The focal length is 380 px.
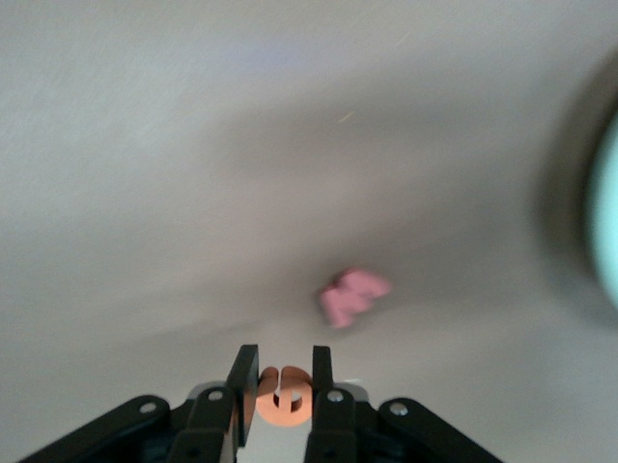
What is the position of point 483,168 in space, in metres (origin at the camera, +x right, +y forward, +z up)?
(0.091, 0.198, 0.034)

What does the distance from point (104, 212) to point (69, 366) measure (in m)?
0.098

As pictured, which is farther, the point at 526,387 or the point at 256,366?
the point at 526,387

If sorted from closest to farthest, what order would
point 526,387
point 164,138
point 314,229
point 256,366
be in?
point 256,366
point 164,138
point 314,229
point 526,387

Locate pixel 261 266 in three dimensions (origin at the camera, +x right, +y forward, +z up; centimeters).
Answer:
(-2.8, 20.5, -1.8)

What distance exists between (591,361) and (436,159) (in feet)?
0.591

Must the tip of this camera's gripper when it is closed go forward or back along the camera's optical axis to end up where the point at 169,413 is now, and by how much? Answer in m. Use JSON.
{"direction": "back", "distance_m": 0.049}

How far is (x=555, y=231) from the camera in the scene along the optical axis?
0.213m

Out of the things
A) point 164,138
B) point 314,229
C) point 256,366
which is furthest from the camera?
point 314,229

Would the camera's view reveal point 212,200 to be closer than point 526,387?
Yes

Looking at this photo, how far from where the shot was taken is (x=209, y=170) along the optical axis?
186mm

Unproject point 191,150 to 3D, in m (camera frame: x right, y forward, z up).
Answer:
(-0.059, 0.183, 0.040)

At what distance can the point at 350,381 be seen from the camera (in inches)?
9.23

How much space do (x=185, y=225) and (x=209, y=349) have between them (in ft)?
0.252

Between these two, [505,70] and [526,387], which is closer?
[505,70]

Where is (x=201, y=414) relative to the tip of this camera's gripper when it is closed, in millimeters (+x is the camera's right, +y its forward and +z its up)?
(-21, -55, 7)

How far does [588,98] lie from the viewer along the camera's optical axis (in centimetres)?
19.1

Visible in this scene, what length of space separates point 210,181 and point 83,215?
2.63 inches

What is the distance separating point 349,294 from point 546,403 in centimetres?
17.1

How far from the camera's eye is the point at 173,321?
0.691 feet

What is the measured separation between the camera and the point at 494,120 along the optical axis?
0.191 metres

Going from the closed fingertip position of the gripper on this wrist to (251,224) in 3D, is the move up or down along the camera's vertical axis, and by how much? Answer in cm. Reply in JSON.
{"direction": "up", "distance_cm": 6.4}

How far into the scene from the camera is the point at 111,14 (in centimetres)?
16.2

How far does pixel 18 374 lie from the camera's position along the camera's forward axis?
0.699ft

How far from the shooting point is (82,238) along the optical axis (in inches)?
7.55

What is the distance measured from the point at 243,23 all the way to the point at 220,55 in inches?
0.69

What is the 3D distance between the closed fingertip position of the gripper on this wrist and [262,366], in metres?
0.068
